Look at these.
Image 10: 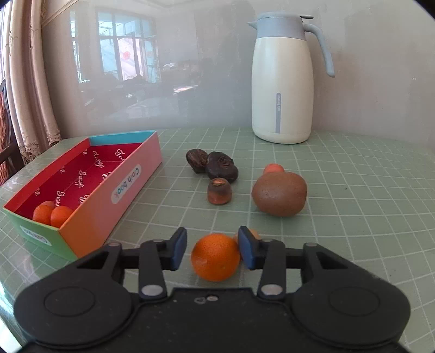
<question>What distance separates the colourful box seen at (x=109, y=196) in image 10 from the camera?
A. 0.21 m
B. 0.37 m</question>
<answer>A.</answer>
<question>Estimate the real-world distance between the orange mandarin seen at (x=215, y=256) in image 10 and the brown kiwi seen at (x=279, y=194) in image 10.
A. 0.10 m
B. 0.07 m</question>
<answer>A.</answer>
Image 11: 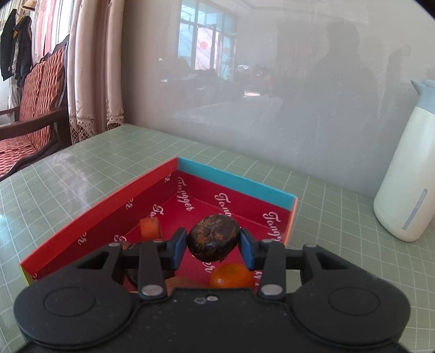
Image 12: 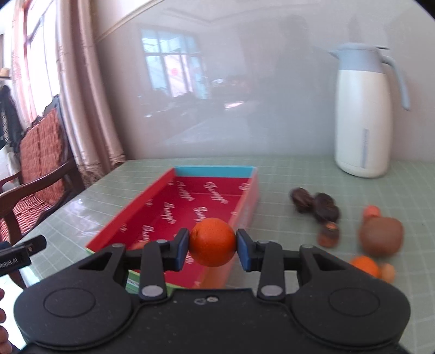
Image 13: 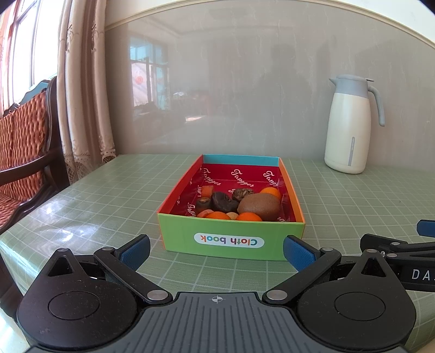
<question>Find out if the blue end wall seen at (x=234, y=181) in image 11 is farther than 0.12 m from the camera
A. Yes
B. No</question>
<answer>A.</answer>
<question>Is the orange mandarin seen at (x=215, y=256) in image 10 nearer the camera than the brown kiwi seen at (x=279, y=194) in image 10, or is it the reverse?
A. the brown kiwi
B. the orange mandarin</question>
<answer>B.</answer>
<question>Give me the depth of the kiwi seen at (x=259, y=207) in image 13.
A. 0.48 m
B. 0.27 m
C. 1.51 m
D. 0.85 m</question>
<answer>B.</answer>
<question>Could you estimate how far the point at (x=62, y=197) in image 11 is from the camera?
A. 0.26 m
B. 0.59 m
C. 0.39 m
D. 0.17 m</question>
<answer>A.</answer>
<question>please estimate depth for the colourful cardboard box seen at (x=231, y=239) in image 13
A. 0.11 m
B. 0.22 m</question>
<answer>B.</answer>
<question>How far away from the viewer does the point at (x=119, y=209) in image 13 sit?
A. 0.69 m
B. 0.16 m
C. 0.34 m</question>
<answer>C.</answer>
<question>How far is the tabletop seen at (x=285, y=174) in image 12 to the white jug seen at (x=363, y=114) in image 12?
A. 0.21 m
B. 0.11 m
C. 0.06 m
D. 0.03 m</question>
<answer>A.</answer>
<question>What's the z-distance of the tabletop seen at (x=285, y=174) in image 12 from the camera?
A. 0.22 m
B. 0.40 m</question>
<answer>B.</answer>
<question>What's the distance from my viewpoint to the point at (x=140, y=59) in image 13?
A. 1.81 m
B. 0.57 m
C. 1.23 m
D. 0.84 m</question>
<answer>B.</answer>
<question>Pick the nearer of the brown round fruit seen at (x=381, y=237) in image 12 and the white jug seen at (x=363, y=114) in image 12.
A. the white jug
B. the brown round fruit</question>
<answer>B.</answer>
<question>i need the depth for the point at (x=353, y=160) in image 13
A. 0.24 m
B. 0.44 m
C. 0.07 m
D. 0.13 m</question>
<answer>B.</answer>
